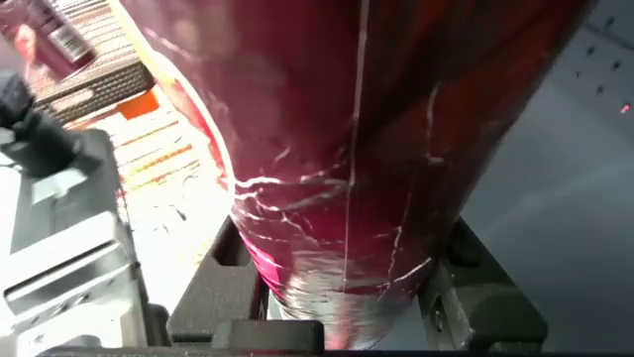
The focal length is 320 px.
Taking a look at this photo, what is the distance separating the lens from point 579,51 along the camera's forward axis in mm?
303

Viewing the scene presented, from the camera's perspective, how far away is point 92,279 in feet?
1.341

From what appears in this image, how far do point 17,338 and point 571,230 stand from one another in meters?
0.574

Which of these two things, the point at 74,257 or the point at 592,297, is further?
the point at 74,257

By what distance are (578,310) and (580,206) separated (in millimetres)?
85

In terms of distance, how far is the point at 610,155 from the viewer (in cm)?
28.1

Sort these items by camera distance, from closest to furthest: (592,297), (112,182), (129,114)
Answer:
(592,297), (112,182), (129,114)

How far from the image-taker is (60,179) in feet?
1.581

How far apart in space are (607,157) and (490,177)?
10.1 cm

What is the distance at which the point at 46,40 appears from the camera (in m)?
0.362

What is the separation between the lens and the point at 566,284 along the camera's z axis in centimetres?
22.8

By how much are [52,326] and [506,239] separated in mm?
490

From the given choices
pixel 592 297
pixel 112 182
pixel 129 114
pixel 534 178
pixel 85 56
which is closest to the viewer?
pixel 592 297

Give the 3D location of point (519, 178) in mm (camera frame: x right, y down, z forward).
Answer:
(176, -1, 280)

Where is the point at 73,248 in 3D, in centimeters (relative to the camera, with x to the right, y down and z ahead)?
(-31.2, 8.8, 41.4)

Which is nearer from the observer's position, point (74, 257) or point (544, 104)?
point (544, 104)

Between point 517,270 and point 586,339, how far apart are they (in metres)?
0.053

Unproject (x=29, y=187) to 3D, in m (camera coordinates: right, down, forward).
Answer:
(-0.420, 0.012, 0.471)

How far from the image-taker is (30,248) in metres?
0.421

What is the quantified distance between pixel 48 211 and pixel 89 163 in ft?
0.291

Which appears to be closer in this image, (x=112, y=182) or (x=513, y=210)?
(x=513, y=210)

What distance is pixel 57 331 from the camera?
0.373m

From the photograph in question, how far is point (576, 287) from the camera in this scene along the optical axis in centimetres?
22.6
